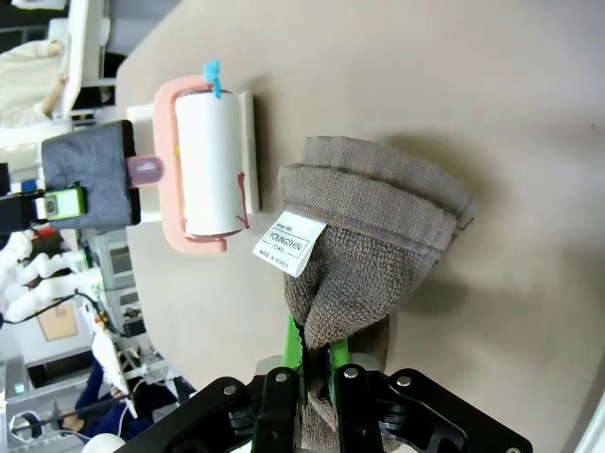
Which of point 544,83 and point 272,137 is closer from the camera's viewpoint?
point 544,83

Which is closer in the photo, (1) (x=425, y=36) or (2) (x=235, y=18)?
(1) (x=425, y=36)

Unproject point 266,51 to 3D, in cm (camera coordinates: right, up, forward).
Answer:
(-3.0, 15.2, 25.8)

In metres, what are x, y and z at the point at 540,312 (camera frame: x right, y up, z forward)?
(0.124, -0.041, 0.147)

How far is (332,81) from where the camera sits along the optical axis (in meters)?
0.218

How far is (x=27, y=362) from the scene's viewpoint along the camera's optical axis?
4047mm

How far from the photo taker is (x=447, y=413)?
78mm

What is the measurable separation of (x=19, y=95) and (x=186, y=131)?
6.099 ft

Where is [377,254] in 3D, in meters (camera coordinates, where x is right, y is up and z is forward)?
(0.025, -0.007, 0.115)

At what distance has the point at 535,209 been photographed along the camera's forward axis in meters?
0.143

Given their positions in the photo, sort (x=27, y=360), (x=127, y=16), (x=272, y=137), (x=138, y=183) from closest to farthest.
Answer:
(x=138, y=183)
(x=272, y=137)
(x=127, y=16)
(x=27, y=360)

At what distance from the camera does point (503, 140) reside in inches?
5.84

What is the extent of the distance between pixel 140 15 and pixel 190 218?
3223 millimetres

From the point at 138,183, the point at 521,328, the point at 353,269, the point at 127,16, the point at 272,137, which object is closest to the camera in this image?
the point at 353,269

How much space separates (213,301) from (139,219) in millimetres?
174

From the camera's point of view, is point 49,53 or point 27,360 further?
point 27,360

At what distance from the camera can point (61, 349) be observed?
441.2 cm

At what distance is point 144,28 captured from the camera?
244.1 cm

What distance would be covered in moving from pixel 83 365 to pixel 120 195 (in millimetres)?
6061

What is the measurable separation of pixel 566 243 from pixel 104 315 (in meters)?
2.218

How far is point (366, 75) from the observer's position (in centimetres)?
19.8

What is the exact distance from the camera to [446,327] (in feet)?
0.626

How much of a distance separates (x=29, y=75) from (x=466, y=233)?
2.085 meters
